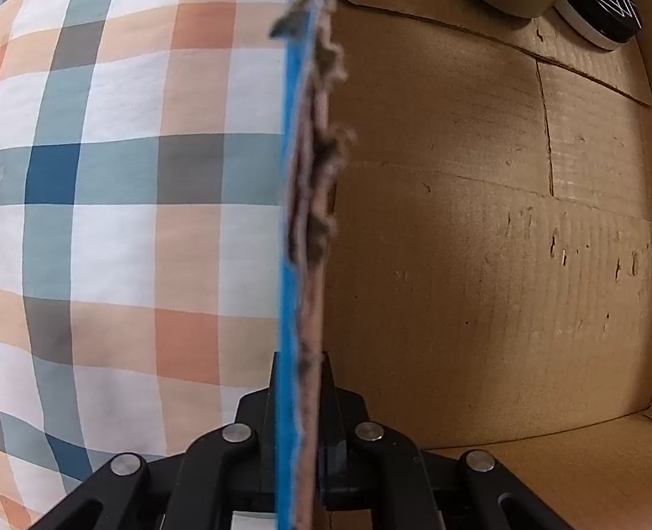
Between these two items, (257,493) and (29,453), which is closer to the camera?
(257,493)

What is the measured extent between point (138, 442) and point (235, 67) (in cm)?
18.6

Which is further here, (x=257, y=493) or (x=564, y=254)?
(x=564, y=254)

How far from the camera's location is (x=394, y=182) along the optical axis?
0.477 feet

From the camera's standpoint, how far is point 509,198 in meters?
0.152

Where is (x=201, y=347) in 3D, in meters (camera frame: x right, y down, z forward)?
(-0.053, 0.036, 0.146)

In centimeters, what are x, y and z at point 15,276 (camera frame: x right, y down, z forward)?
(-16.0, 0.6, 13.4)

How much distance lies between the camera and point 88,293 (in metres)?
0.140

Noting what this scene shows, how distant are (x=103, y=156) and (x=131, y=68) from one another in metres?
0.047

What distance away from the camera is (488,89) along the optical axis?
0.151m

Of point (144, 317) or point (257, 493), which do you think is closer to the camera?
point (257, 493)

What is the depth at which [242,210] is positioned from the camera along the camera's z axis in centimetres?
14.6

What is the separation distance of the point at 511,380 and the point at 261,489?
137 millimetres

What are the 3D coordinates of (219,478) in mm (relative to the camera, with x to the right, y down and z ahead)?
(-20, 43, 60)

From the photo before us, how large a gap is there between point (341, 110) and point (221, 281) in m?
0.088

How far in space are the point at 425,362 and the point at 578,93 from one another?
7.05 inches

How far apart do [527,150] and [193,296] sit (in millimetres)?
173

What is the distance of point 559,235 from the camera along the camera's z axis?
153 millimetres

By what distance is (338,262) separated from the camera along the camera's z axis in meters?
0.142

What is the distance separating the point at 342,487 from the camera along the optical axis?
0.066 metres

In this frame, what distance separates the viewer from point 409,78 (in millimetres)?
147
